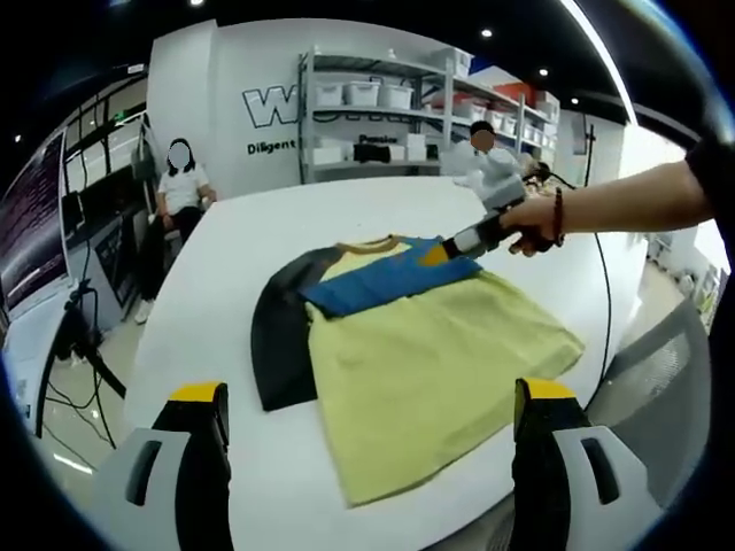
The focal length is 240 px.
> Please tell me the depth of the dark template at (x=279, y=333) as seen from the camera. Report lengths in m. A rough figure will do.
0.27 metres.
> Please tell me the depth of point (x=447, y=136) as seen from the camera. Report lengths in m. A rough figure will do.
2.24 metres.
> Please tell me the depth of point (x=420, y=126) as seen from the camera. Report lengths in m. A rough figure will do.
2.68 metres.
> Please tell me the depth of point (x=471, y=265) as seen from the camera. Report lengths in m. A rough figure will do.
0.43 metres.
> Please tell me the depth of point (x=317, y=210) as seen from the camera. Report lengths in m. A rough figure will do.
0.71 metres.
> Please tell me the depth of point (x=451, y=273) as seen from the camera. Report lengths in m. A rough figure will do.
0.41 metres.
